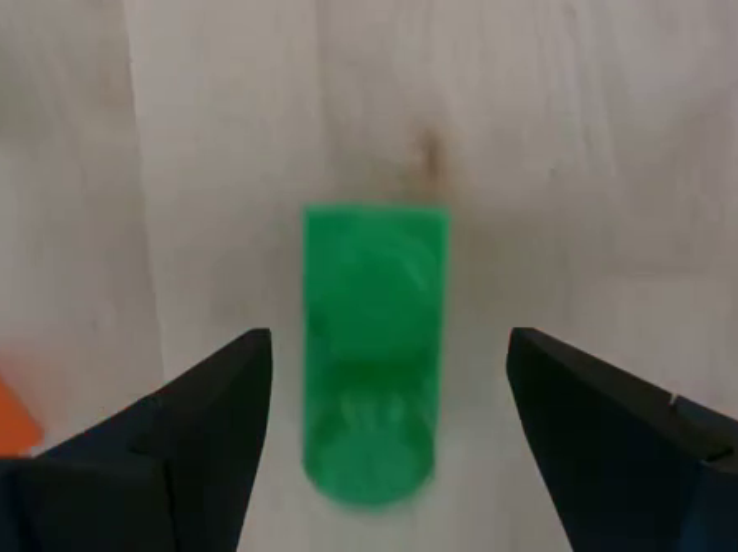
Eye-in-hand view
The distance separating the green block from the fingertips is 0.7 centimetres.
